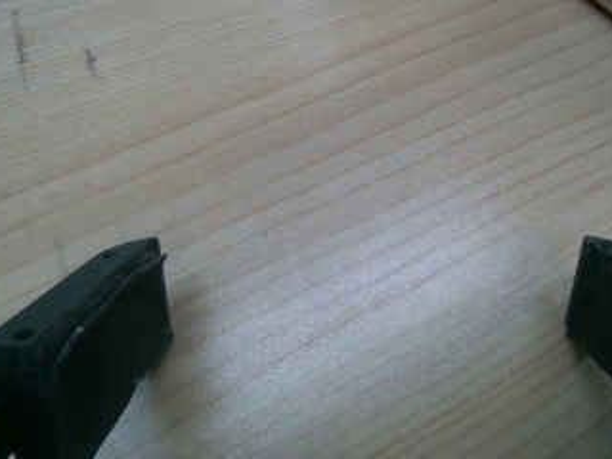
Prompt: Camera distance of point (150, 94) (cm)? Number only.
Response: 13.7

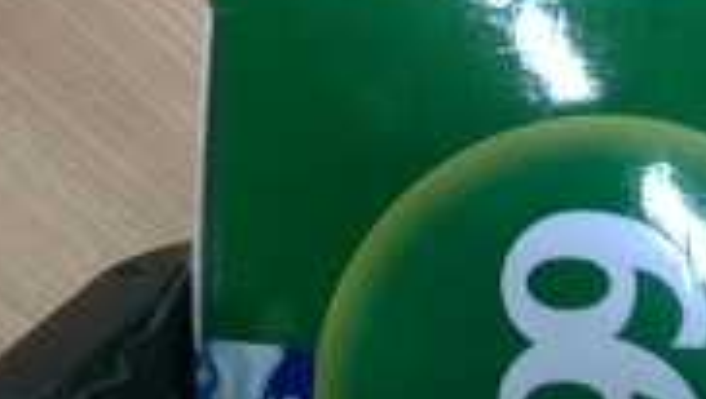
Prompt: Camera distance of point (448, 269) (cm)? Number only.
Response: 7.5

